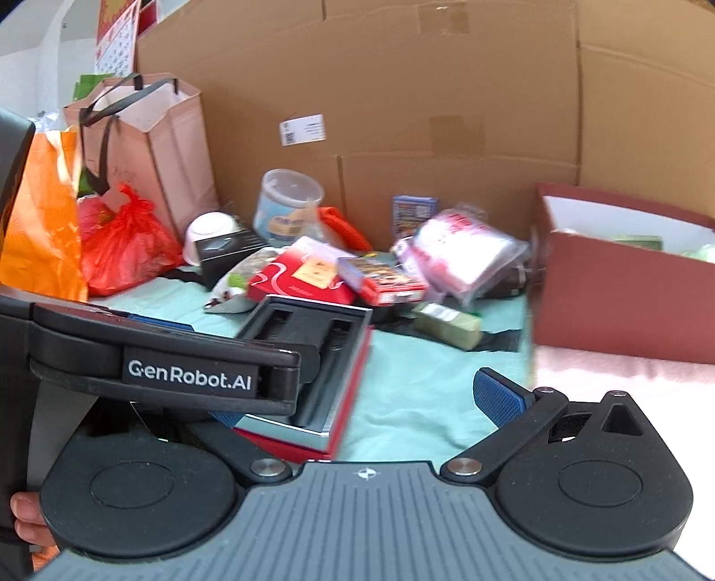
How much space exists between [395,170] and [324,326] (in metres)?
0.27

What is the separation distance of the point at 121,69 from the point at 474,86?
0.86 m

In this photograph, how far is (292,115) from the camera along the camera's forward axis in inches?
18.16

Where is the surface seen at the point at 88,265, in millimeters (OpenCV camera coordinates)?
(-471, -40, 414)

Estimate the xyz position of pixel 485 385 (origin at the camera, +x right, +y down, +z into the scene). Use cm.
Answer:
(4.6, 3.8, 12.2)

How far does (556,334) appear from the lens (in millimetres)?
258

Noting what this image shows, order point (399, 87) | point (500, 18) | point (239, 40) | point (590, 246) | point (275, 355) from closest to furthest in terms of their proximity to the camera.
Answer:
point (275, 355)
point (590, 246)
point (500, 18)
point (399, 87)
point (239, 40)

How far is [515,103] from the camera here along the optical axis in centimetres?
33.8

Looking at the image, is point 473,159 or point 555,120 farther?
point 473,159

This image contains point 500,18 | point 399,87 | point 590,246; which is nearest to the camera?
point 590,246

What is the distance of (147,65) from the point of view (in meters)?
0.52

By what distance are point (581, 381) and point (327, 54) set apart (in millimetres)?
500

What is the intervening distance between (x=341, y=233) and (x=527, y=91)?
320mm

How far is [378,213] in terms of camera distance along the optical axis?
0.49 meters

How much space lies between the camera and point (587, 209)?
34.3cm

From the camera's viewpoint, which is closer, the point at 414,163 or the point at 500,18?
the point at 500,18

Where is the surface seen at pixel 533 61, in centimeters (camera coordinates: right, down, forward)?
(20.2, -27.9, 29.9)

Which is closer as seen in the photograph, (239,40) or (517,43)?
(517,43)

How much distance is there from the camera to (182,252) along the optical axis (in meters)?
0.52

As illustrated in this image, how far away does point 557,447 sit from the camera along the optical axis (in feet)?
0.19

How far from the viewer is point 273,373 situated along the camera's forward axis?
93 millimetres

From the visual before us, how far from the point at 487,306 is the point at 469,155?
20.1 centimetres

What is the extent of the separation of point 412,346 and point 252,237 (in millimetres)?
297
